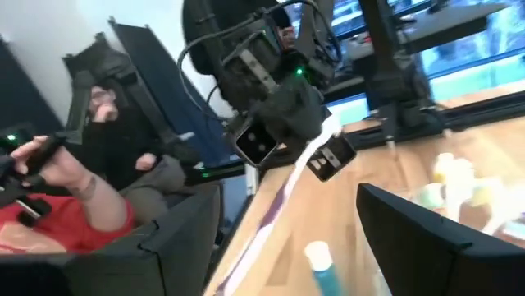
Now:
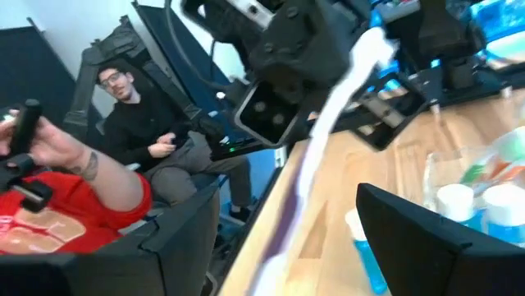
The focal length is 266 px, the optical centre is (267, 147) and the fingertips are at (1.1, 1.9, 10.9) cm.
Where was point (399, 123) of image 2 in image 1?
[338, 166]
